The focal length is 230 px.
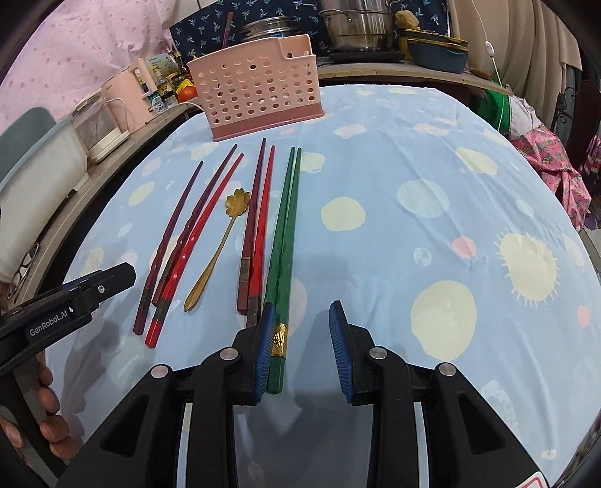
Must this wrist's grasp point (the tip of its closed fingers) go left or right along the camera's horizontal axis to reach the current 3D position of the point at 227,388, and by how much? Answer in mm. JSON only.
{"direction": "left", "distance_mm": 25}

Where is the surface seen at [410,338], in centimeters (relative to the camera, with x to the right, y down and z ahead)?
(5.9, 4.6, 11.0)

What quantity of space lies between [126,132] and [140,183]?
38.7 centimetres

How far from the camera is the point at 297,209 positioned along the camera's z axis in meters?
0.187

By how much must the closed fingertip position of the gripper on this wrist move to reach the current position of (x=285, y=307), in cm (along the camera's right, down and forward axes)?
(-1.1, -0.4, 0.5)

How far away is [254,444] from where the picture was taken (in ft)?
0.289

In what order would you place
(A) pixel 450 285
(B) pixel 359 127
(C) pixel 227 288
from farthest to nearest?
(B) pixel 359 127, (C) pixel 227 288, (A) pixel 450 285

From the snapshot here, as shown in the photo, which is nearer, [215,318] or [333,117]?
[215,318]

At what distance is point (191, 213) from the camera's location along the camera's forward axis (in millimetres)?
218

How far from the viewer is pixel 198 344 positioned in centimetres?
13.0

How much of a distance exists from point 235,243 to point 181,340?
8.5 cm

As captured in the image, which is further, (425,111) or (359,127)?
(425,111)

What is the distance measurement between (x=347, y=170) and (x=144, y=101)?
0.789 meters

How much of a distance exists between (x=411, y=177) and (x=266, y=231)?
13.7cm

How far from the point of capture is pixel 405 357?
0.343 feet

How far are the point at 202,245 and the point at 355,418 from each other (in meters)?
0.170

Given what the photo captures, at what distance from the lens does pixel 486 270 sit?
0.120m

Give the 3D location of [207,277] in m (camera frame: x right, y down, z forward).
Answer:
(-0.069, 0.019, 0.160)

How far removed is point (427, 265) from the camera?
0.134 metres

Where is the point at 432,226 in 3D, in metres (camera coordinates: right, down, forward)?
(0.096, -0.019, 0.151)

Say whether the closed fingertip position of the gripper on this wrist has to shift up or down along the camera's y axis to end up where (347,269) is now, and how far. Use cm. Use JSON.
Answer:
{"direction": "up", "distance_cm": 2.6}

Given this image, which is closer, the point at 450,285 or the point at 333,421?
the point at 333,421

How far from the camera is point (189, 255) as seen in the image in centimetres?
18.0

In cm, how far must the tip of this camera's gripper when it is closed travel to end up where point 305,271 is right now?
3.2

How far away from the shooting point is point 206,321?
14.0cm

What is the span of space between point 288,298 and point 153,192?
26.5 centimetres

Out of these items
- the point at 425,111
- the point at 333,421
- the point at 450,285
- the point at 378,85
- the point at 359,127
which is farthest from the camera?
the point at 378,85
